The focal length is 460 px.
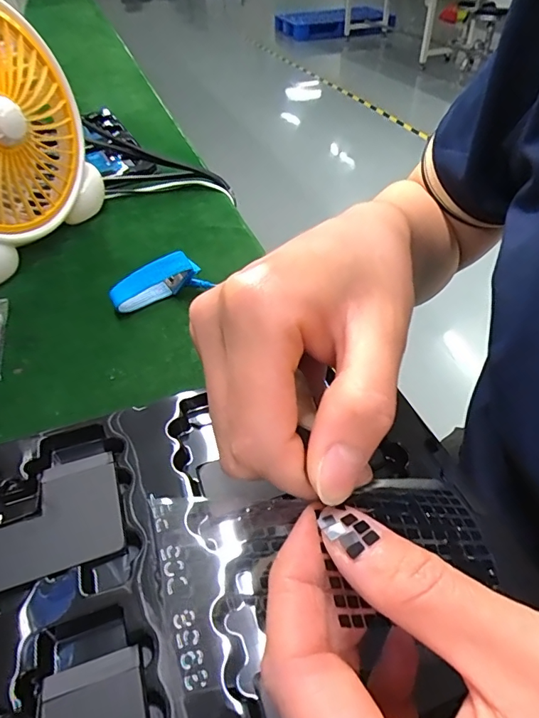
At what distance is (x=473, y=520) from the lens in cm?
16.9

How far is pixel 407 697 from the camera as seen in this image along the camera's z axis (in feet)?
0.458

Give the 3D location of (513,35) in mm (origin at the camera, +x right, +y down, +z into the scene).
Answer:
(122, -162, 230)

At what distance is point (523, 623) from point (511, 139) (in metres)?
0.251

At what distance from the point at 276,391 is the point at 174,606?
0.118 meters

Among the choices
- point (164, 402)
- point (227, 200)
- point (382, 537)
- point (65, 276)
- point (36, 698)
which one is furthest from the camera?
point (227, 200)

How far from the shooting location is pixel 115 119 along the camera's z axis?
728mm

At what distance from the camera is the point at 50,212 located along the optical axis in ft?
1.519

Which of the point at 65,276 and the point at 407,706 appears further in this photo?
the point at 65,276

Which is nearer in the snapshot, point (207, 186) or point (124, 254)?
point (124, 254)

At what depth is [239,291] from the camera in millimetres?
132

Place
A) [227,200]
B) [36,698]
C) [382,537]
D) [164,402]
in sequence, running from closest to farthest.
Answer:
[382,537]
[36,698]
[164,402]
[227,200]

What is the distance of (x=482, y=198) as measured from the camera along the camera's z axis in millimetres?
287

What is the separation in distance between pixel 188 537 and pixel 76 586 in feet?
0.163

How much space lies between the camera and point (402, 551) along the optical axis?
0.391 ft

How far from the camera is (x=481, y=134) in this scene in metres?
0.265

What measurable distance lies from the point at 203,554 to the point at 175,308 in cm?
24.6

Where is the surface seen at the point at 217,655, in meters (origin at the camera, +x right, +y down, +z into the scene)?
(-0.020, 0.114, 0.177)

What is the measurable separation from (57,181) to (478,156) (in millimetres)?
399

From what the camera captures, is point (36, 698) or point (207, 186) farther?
point (207, 186)

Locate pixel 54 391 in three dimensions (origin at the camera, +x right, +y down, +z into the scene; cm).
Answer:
(-15.8, 2.4, 33.9)

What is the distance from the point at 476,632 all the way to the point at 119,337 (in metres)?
0.335

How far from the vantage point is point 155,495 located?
8.95 inches
